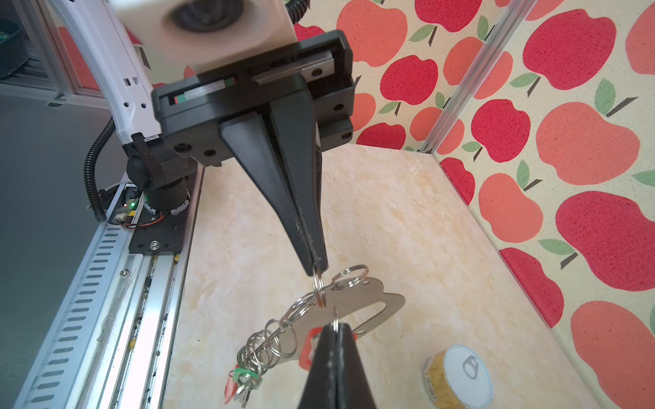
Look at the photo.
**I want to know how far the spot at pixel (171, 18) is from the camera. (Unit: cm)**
6.2 cm

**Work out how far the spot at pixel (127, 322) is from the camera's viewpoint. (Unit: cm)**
34.5 cm

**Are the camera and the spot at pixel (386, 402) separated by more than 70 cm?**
no

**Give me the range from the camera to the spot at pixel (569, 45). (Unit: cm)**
53.2 cm

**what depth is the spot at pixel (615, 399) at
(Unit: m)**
0.464 m

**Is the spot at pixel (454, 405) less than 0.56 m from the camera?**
yes

